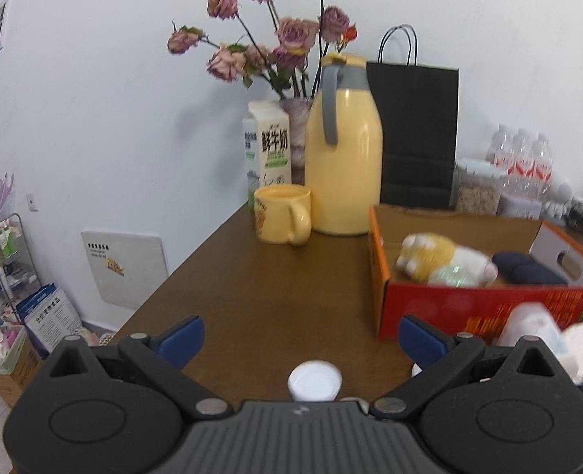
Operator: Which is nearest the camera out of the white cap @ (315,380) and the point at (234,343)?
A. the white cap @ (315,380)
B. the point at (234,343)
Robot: A
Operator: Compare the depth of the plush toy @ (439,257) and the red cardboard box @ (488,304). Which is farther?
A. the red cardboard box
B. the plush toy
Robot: B
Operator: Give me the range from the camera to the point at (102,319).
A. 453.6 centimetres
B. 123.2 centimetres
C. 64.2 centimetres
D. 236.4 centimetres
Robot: B
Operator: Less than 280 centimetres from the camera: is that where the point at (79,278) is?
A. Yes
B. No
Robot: A
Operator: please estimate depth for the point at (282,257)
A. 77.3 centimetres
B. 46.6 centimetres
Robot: B
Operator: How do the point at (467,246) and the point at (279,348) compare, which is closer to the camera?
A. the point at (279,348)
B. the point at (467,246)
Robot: A
